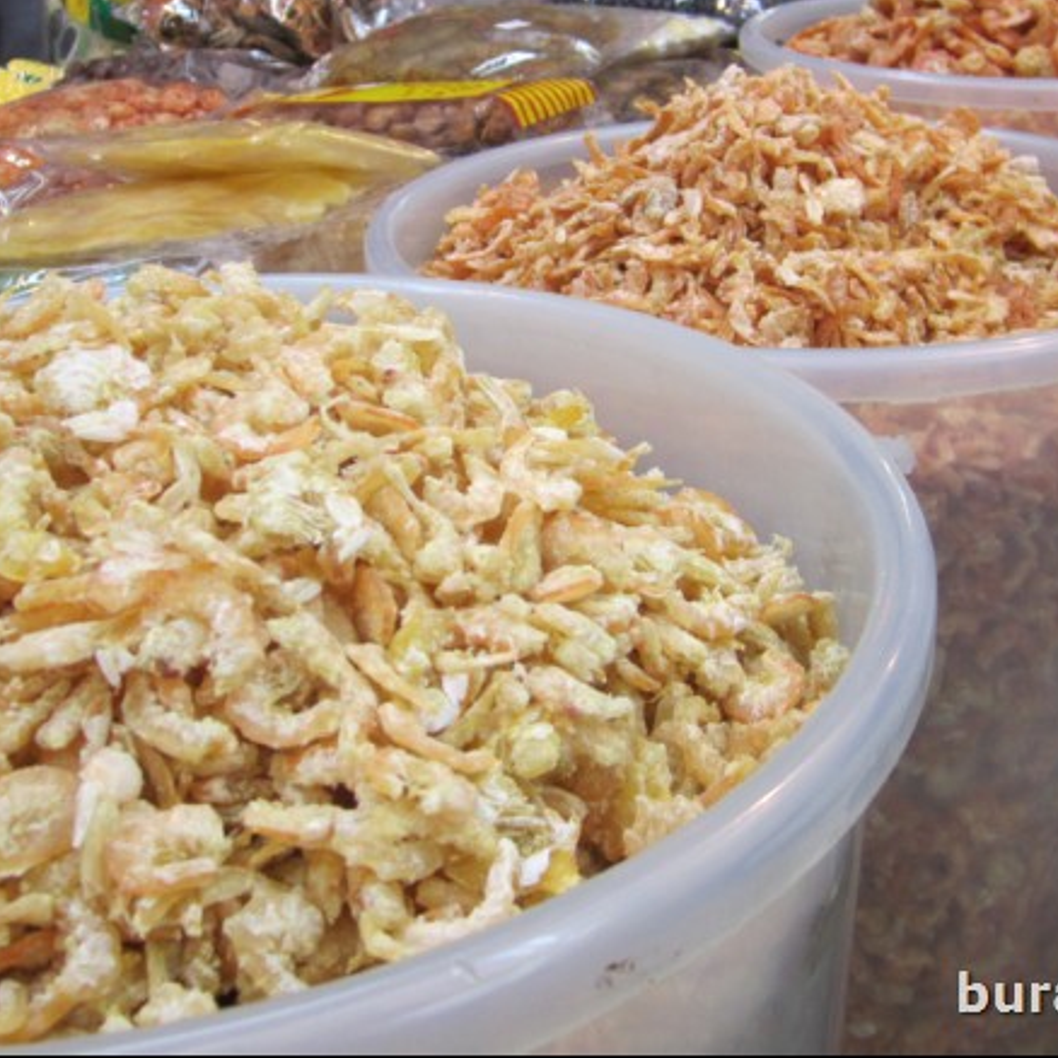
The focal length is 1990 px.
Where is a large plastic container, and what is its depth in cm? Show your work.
Position in the image: (1006, 597)
Endpoints: (1006, 141), (1042, 1047)
Size in the image = √((1042 − 1006)² + (1047 − 141)²) = 907 px
Actual size ≈ 37.7 cm
Depth = focal length × actual size / size in the image = 1990 × 37.7 / 907 = 82.7 cm
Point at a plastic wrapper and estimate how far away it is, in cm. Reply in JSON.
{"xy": [192, 189], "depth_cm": 101.3}
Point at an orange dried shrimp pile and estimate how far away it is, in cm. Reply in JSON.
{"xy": [810, 228], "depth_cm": 82.6}
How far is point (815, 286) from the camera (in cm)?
78.9
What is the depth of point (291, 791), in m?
0.559
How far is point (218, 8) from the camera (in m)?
1.445
